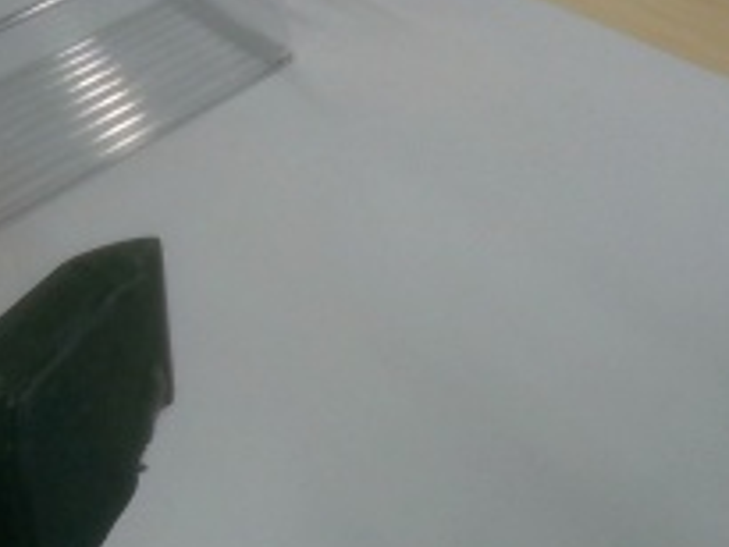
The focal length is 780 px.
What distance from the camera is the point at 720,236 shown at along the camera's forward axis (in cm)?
25.8

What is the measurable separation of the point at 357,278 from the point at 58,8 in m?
0.137

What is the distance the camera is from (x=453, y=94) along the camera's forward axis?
31.8 centimetres

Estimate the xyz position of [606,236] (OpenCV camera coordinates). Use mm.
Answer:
(83, -13, 263)

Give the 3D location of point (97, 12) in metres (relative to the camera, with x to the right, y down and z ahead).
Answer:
(-0.094, -0.093, 0.271)

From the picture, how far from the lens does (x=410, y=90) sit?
1.061 feet

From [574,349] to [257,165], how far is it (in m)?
0.141

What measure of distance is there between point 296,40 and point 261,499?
218 millimetres

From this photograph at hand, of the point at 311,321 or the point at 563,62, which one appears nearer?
the point at 311,321

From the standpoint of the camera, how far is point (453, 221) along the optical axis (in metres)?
0.274

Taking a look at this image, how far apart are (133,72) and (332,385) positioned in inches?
5.82

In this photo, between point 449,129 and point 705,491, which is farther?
point 449,129

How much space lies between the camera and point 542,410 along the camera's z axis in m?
0.225

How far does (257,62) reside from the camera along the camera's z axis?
0.333 m

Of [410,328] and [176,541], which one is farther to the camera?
[410,328]

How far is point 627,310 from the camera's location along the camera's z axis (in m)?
0.243

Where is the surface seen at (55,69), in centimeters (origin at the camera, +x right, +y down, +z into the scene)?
(-11.0, -7.3, 27.4)

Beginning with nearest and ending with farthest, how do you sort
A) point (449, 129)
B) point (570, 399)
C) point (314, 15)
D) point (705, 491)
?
point (705, 491), point (570, 399), point (449, 129), point (314, 15)

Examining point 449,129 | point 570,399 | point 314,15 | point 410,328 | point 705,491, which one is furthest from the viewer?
point 314,15

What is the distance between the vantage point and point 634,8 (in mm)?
384

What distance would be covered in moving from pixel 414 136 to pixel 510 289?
8.4 cm

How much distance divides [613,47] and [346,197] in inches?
5.58

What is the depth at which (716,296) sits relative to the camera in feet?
0.798
